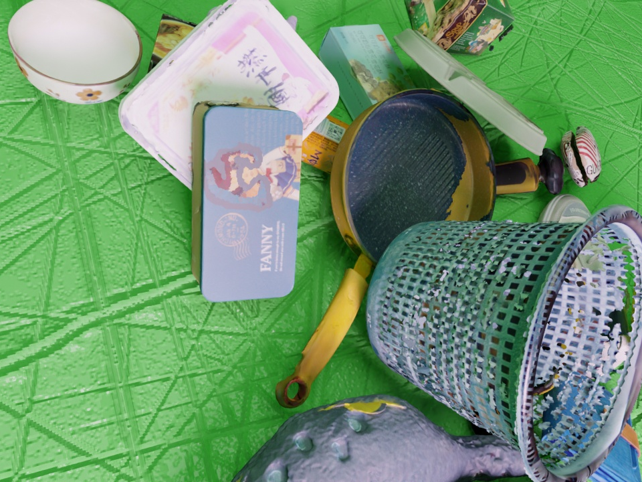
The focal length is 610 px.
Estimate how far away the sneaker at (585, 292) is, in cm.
71.8
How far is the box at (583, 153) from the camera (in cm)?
80.8
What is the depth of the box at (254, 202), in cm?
54.7
